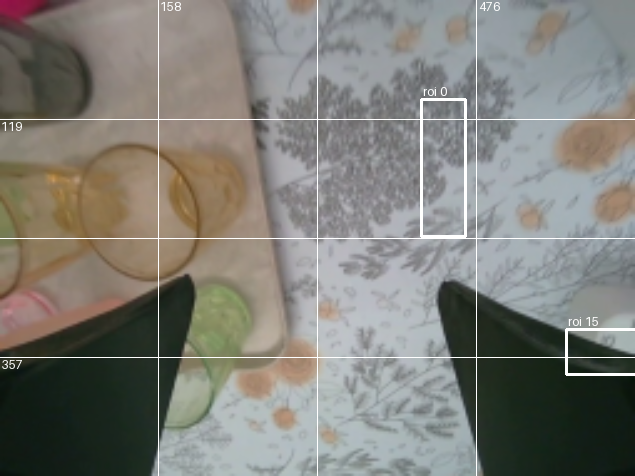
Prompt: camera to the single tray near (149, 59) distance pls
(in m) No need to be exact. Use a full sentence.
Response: The depth at the single tray near (149, 59) is 0.26 m.

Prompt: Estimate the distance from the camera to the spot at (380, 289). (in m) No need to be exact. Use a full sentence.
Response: The range from the camera to the spot at (380, 289) is 0.27 m.

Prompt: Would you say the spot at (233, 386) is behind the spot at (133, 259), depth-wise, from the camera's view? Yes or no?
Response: yes

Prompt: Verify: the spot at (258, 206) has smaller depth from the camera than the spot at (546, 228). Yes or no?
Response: no

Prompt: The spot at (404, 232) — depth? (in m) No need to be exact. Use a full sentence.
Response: The camera's distance to the spot at (404, 232) comes out to 0.26 m.

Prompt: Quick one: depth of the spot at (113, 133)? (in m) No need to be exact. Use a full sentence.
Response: The distance from the camera to the spot at (113, 133) is 0.28 m.

